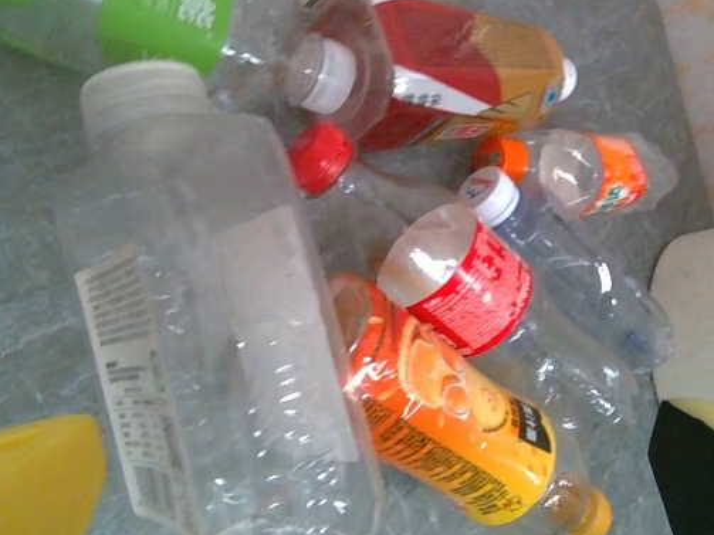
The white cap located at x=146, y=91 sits 17.5 centimetres from the camera.
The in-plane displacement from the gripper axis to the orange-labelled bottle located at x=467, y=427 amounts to 3.8 centimetres to the right and 10.3 centimetres down.
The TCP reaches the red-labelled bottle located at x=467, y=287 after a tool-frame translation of 4.1 centimetres to the right, 6.1 centimetres down and 14.1 centimetres forward.
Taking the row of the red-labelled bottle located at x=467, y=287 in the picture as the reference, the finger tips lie below it.
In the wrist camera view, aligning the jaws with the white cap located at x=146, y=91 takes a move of 7.2 centimetres to the left and 3.3 centimetres up.
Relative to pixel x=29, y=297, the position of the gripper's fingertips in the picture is lower.
